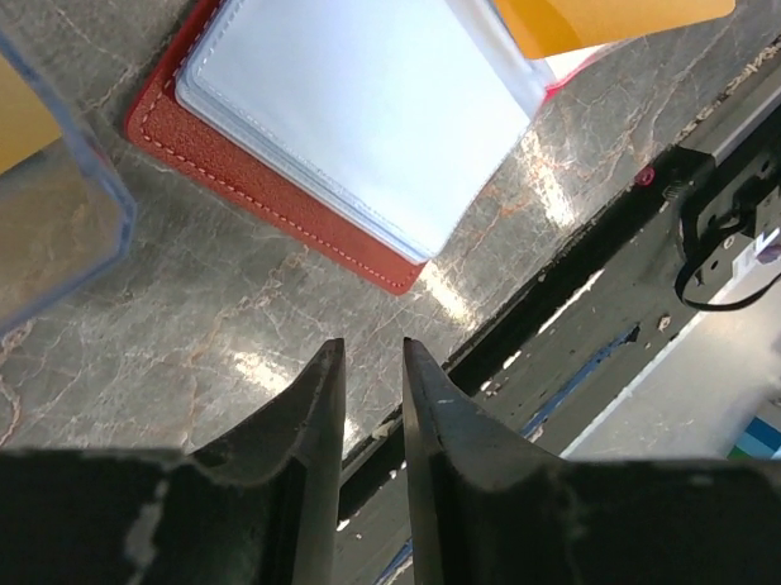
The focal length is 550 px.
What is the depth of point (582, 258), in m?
0.257
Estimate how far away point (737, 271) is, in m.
0.335
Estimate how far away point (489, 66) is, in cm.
15.4
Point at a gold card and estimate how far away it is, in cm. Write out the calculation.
Location: (567, 14)
Opposite edges: (503, 18), (714, 18)
Apparent span = 714 - 503 = 211 px
Real span ≈ 5.2 cm
Distance = focal length · real span / apparent span = 550 · 5.2 / 211 = 13.6 cm
